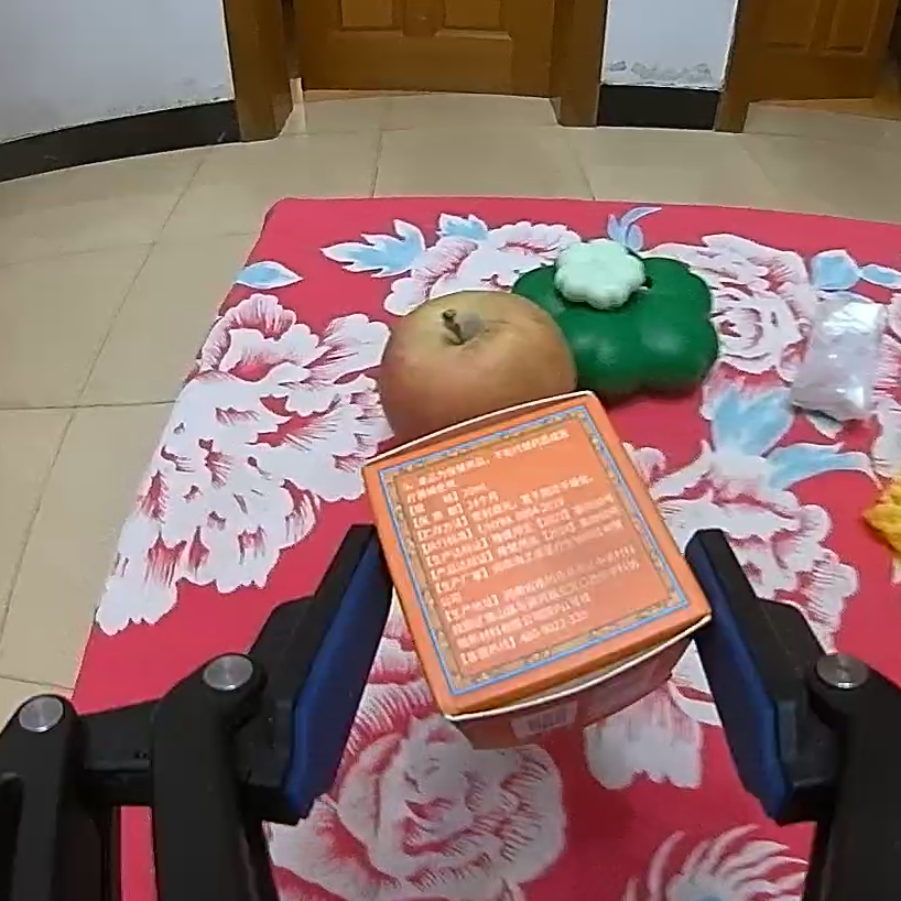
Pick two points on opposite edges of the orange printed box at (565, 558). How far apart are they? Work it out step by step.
True span ≈ 4.3 cm
Endpoints: (404, 616), (664, 523)
Apparent span = sqrt((664 - 404)^2 + (616 - 523)^2) = 276 px
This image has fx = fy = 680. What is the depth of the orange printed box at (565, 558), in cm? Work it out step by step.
Depth = focal length * true span / apparent span = 680 * 4.3 / 276 = 10.6 cm
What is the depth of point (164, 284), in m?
1.223
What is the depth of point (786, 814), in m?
0.062
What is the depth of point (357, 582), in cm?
9.8
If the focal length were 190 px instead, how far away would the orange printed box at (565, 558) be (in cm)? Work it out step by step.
Depth = focal length * true span / apparent span = 190 * 4.3 / 276 = 3.0 cm
